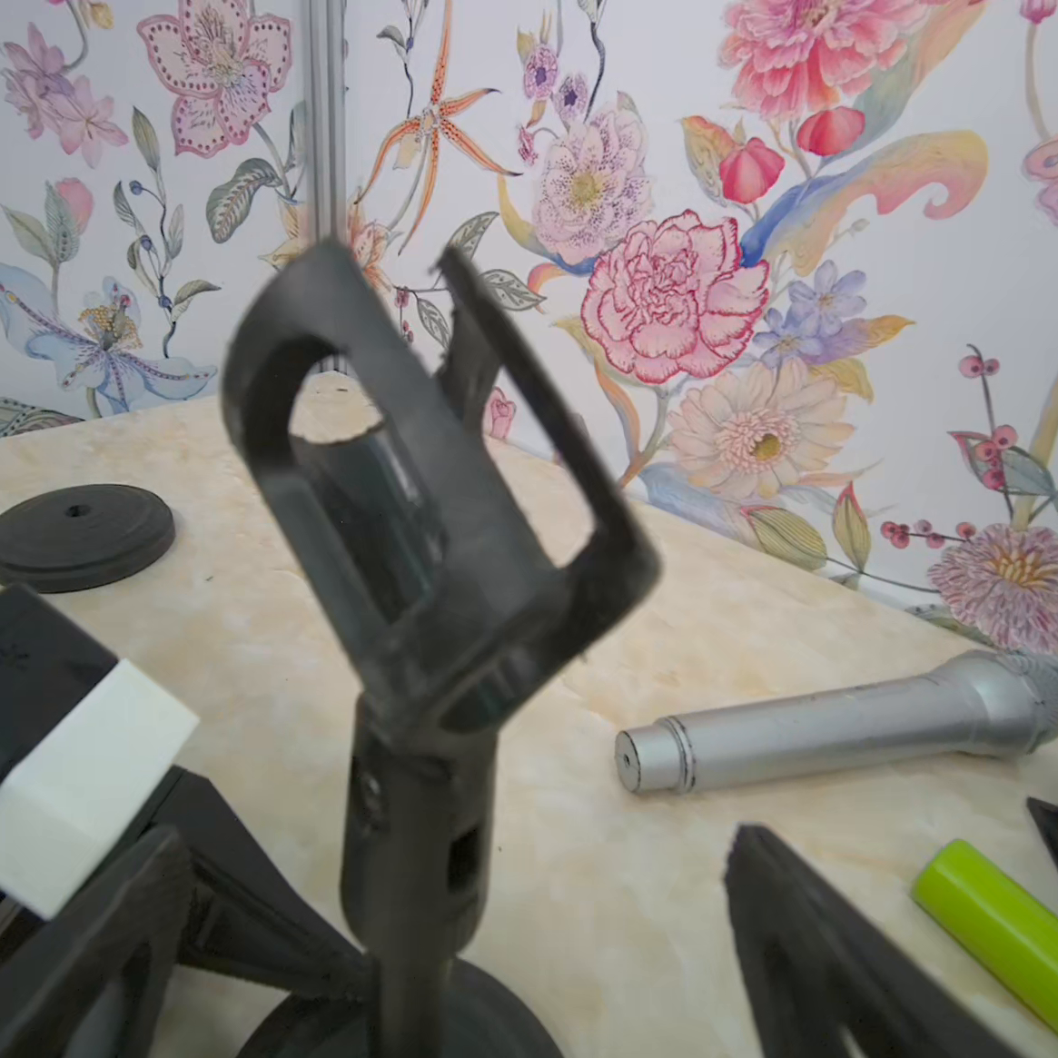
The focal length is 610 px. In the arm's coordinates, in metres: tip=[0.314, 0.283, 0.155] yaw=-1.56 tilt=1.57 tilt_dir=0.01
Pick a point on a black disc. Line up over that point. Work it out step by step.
Black disc: at (74, 538)
Spot straight below the gripper: (459, 887)
Gap right in the picture ≈ -0.241 m
Gap up in the picture ≈ 0.280 m
Picture right, in the arm's axes = (cos(yaw), sin(yaw)) = (cos(-1.56), sin(-1.56)) = (0.011, -1.000)
Picture up, in the arm's axes = (-sin(yaw), cos(yaw)) = (1.000, 0.011)
Move = gap right × picture right + gap up × picture up = -0.241 × (0.011, -1.000) + 0.280 × (1.000, 0.011) = (0.277, 0.244) m
Goal = tip + move = (0.314, 0.283) + (0.277, 0.244) = (0.591, 0.527) m
Length of the move = √(0.277² + 0.244²) = 0.369 m
Lined up already (within 0.02 m)? 0.369 ≥ 0.02, so no
